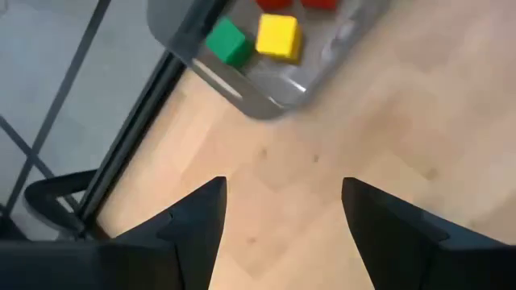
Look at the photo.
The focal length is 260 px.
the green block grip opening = 3 centimeters
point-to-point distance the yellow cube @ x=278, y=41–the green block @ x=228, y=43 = 5 centimeters
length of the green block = 4 centimeters
